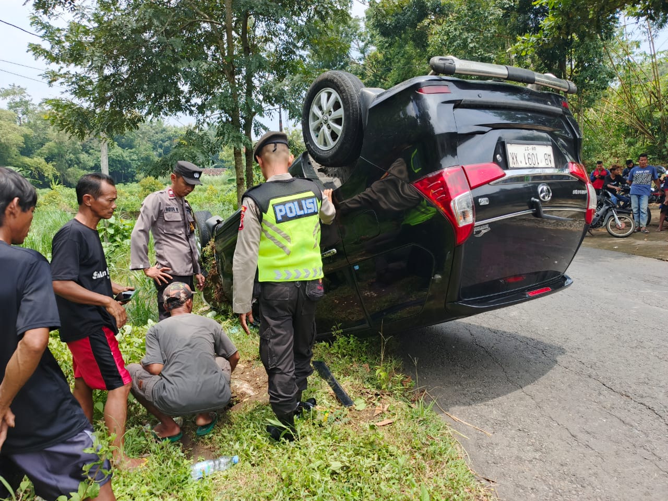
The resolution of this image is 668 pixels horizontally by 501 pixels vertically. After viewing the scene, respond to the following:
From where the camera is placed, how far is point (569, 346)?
365 centimetres

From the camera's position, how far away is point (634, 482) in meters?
2.11

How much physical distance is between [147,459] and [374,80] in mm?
28885

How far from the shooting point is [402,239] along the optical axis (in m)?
2.80

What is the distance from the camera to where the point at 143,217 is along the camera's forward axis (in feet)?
12.3

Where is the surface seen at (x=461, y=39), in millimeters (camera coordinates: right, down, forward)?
(4761, -7909, 16531)

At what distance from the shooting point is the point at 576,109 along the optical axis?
15531 mm

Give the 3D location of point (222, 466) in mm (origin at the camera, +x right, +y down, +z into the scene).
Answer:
(-611, 1182, 2418)

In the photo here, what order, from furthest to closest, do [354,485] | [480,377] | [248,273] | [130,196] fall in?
1. [130,196]
2. [480,377]
3. [248,273]
4. [354,485]

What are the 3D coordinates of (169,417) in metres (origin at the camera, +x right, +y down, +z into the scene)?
(-1.02, 1.04, 2.74)

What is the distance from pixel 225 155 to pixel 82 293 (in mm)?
42897

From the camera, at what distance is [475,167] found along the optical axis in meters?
2.57

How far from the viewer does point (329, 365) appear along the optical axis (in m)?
3.40

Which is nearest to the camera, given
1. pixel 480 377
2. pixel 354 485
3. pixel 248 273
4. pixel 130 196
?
pixel 354 485

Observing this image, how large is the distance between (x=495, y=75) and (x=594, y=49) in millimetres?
13064

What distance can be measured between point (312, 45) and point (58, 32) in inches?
226

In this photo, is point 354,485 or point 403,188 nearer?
point 354,485

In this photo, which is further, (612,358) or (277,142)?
(612,358)

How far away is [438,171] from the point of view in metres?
2.54

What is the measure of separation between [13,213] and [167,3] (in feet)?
34.8

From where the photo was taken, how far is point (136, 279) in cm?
562

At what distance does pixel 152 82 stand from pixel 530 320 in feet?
30.6

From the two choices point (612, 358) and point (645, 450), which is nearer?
point (645, 450)
